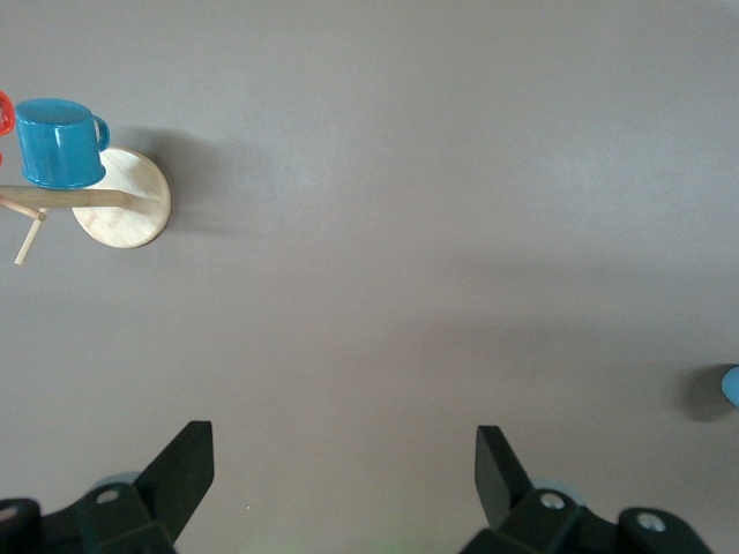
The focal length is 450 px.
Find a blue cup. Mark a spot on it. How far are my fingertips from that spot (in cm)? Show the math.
Where the fingertips would meet: pixel (345, 451), depth ≈ 16.4 cm
Blue cup: pixel (62, 144), depth ≈ 44.0 cm
Forward = object depth - fingertip depth = 44.0 - 16.4 = 27.6 cm
Right of the fingertips ≈ -29.8 cm
Down from the fingertips ≈ -19.9 cm
Distance = √(forward² + right² + down²) = √(27.6² + (-29.8)² + (-19.9)²) = 45.2 cm
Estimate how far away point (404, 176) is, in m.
0.583
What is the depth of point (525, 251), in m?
0.596
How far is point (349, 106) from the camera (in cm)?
56.9
